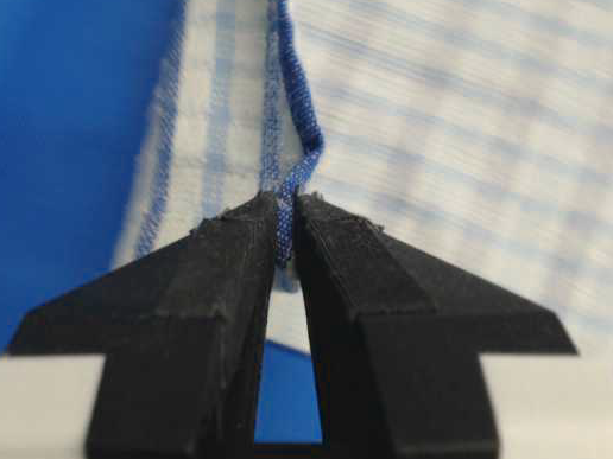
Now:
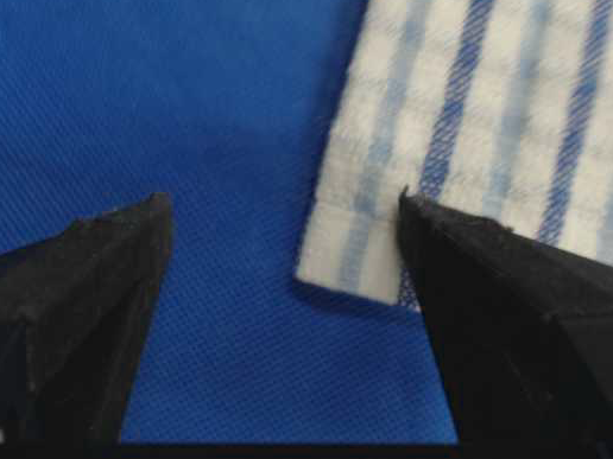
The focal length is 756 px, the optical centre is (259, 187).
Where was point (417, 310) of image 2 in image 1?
hidden
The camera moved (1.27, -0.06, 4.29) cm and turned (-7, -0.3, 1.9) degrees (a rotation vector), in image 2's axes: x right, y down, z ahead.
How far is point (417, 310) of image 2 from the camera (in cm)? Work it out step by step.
Same point in image 1: hidden, so can't triangulate
Depth by eye ≈ 17.1 cm
